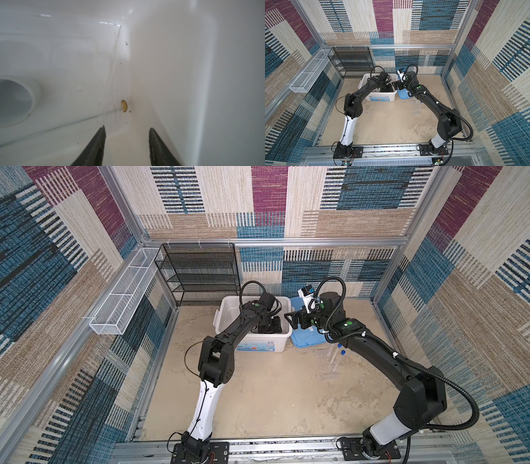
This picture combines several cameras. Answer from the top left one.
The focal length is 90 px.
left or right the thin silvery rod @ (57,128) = left
